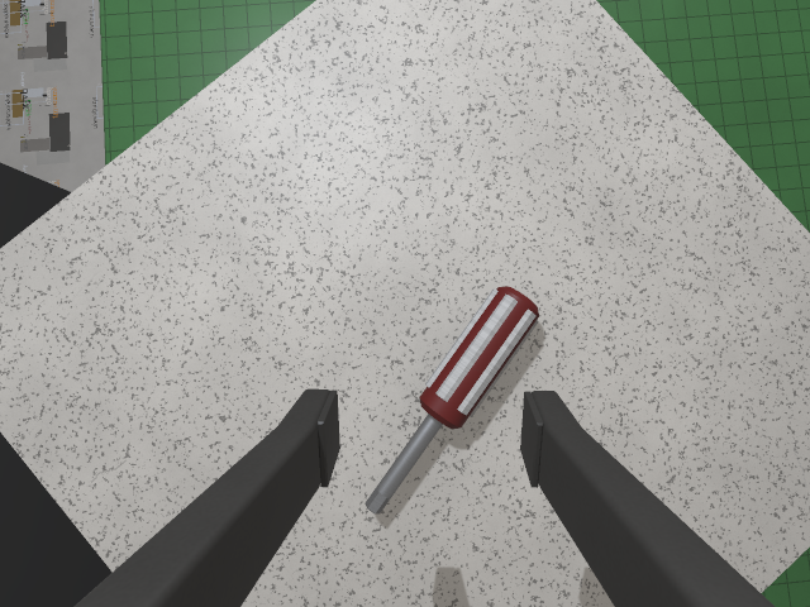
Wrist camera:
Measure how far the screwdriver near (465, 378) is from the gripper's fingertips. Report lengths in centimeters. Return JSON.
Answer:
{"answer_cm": 10.0}
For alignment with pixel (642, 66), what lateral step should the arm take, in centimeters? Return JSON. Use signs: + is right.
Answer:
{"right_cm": 11.9}
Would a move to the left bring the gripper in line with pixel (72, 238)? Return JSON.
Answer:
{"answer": true}
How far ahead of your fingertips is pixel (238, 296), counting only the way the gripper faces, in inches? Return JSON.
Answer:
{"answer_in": 5.3}
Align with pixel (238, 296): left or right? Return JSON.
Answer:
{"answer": "left"}
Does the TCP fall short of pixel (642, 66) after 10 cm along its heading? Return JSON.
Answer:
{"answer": true}
